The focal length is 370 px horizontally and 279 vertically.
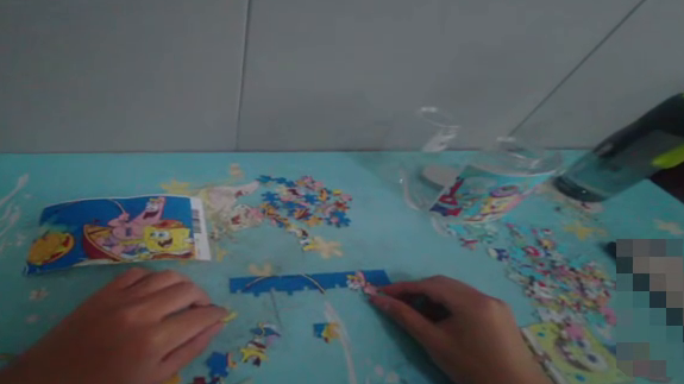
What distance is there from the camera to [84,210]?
33.0 cm

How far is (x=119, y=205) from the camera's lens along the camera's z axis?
0.343 meters

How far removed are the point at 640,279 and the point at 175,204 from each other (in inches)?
21.00

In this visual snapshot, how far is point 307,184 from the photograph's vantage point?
452 mm

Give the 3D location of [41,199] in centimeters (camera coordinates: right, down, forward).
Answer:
(-31.1, 1.0, 33.3)

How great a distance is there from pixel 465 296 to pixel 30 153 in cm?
50.4

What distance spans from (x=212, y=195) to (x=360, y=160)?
0.216m

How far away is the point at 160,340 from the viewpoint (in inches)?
8.15

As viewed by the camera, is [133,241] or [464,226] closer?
[133,241]

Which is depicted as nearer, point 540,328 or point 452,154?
point 540,328

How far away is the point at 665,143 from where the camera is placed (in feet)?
1.514

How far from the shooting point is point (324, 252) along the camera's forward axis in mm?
375

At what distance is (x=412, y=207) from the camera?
1.517 ft

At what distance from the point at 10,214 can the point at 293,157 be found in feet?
1.085

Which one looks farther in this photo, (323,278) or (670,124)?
(670,124)

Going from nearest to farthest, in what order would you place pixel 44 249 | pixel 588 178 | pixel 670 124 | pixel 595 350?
pixel 44 249 → pixel 595 350 → pixel 670 124 → pixel 588 178

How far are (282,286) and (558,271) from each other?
0.974 ft

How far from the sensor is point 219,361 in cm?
26.6

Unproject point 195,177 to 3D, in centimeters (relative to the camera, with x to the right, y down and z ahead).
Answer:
(-17.3, -2.4, 41.6)

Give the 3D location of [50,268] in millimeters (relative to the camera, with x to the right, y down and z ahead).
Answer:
(-249, 87, 274)

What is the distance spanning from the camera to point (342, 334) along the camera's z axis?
12.21 inches

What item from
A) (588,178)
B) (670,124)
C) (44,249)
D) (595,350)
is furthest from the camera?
(588,178)

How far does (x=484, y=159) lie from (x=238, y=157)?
0.278m
